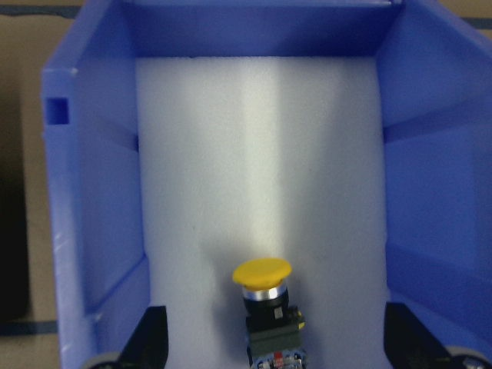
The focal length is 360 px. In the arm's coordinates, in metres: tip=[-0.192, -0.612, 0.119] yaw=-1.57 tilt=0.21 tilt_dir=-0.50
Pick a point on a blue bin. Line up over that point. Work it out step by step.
Blue bin: at (434, 61)
Going straight down, the gripper lands at: (257, 284)
Offset right in the image ~ 0.097 m
Offset up in the image ~ 0.127 m
Image right, in the arm's axes = (cos(yaw), sin(yaw)) = (cos(-1.57), sin(-1.57)) = (0.001, -1.000)
Image up, in the arm's axes = (-sin(yaw), cos(yaw)) = (1.000, 0.001)
Move = offset right * image right + offset up * image up = 0.097 * (0.001, -1.000) + 0.127 * (1.000, 0.001) = (0.127, -0.097) m
New position = tip + move = (-0.192, -0.612) + (0.127, -0.097) = (-0.065, -0.709) m
Length of the move = sqrt(0.127**2 + (-0.097)**2) = 0.160 m
Lined up before the move (within 0.02 m)? 0.160 >= 0.02, so no
